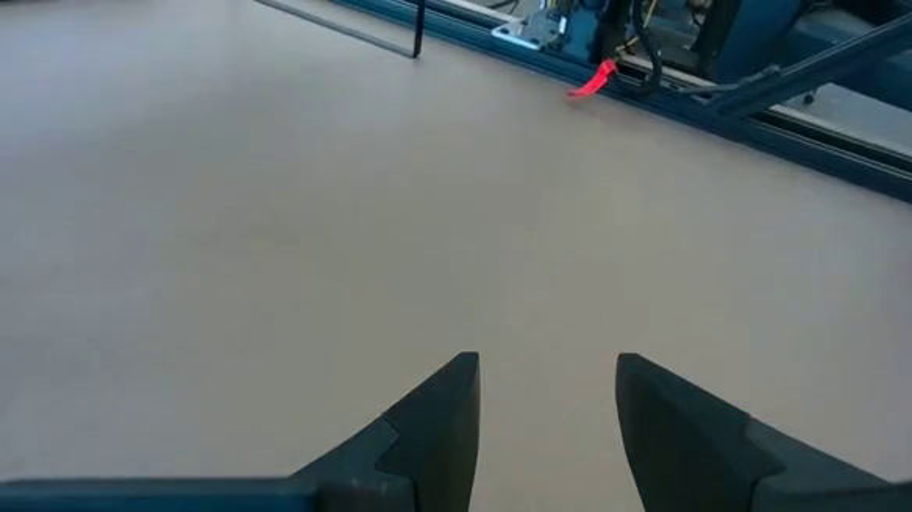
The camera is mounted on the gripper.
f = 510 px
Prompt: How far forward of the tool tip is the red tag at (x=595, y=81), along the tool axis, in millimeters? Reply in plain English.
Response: 346 millimeters forward.

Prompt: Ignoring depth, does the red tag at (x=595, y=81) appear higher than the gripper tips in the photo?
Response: Yes.

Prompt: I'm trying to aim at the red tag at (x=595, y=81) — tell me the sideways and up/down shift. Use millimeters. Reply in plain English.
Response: That's 63 millimeters to the right and 72 millimeters up.

